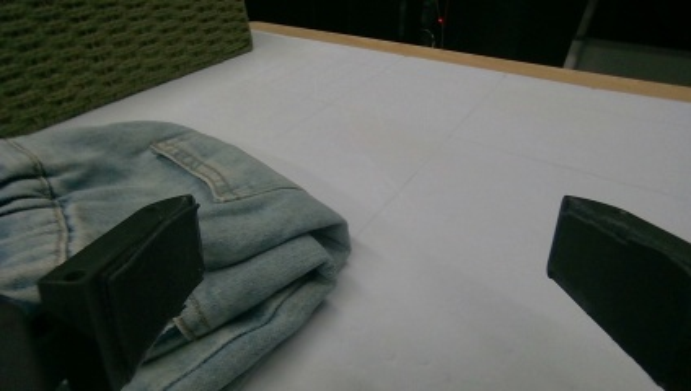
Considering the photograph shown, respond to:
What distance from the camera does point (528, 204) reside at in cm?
21.7

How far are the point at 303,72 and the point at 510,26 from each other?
1.42 metres

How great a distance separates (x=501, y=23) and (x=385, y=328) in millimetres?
1698

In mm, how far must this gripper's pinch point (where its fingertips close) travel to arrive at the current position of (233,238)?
64

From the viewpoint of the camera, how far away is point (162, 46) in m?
0.39

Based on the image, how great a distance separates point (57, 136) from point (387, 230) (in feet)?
0.63

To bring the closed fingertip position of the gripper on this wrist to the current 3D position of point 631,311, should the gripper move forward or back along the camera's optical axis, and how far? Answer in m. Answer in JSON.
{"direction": "back", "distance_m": 0.044}

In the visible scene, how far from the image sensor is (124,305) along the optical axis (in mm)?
60

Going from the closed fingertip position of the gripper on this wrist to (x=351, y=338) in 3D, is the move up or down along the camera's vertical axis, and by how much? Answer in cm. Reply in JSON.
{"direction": "down", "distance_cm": 5.6}

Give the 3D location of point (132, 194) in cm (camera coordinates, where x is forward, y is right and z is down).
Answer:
(18.1, -10.9, 0.0)

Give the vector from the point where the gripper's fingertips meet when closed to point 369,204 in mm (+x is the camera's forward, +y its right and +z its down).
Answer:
(111, 6, -1)

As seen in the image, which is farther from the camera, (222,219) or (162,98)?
(162,98)

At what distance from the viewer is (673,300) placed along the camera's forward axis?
0.06 meters

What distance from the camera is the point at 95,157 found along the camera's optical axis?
0.631 feet

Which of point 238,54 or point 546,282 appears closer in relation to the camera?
point 546,282

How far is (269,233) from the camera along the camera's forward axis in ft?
0.49

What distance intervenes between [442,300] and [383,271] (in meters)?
0.03

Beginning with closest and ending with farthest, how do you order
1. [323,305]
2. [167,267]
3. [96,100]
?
[167,267], [323,305], [96,100]

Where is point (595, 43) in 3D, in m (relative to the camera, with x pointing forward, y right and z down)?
(1.301, 0.929, -0.563)

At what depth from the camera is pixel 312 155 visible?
26.9cm

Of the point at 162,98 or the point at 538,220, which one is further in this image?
the point at 162,98

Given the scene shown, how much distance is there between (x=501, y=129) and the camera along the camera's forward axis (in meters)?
0.29

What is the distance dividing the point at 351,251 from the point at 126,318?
14.0cm

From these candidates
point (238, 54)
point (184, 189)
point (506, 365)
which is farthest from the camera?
point (238, 54)

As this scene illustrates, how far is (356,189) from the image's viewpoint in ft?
0.77

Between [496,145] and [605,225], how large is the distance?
8.14 inches

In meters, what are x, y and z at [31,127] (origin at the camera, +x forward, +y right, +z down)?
(0.321, -0.286, -0.061)
